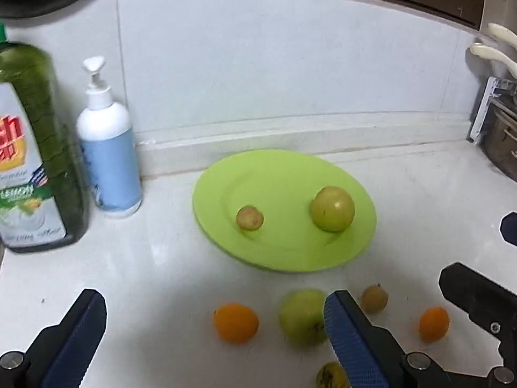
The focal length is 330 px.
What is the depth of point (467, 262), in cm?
32.9
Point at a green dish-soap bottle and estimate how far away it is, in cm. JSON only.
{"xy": [14, 140], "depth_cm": 25.1}
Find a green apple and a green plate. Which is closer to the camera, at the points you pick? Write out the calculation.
Green apple: pixel (300, 312), depth ~ 24.3 cm
Green plate: pixel (279, 182), depth ~ 43.8 cm
Comparison: 24.3 < 43.8
Closer: green apple
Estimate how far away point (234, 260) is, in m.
0.342
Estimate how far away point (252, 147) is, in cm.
47.1
